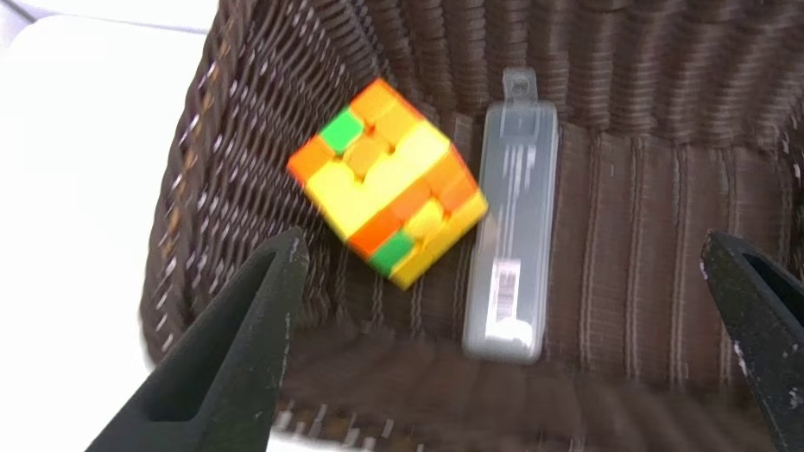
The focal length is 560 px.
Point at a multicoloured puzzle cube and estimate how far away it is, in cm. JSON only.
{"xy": [388, 181], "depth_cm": 22.8}
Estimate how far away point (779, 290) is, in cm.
10.4
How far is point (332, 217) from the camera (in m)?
0.228
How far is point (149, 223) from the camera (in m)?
0.326
